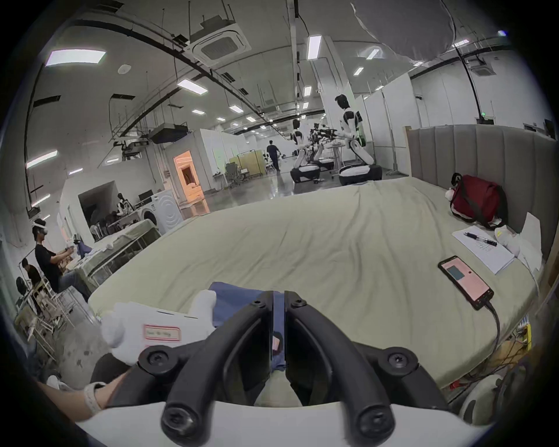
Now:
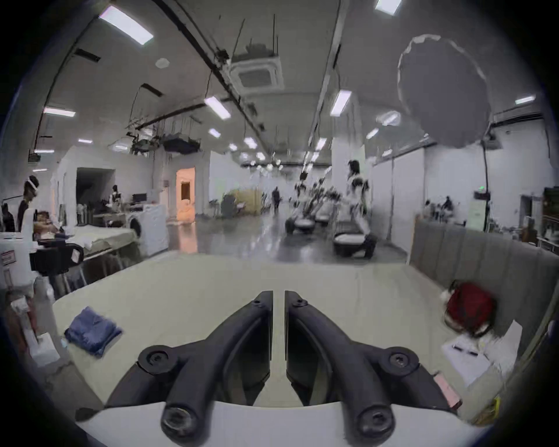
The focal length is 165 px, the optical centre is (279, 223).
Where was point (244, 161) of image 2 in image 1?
[236, 128]
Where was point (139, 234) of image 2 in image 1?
[155, 221]
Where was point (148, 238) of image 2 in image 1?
[164, 220]
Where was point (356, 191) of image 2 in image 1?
[349, 124]
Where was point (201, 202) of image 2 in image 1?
[205, 179]
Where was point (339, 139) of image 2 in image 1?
[325, 83]
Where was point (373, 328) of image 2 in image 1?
[376, 223]
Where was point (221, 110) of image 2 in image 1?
[196, 88]
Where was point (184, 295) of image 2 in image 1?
[200, 241]
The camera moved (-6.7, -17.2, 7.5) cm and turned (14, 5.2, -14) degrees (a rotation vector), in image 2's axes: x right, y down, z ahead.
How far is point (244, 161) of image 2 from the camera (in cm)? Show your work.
Same point in image 1: (236, 128)
Lens distortion: too large to triangulate
Estimated depth ≈ 761.8 cm
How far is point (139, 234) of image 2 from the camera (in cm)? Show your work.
Same point in image 1: (155, 221)
Lens distortion: too large to triangulate
Estimated depth ≈ 209.9 cm
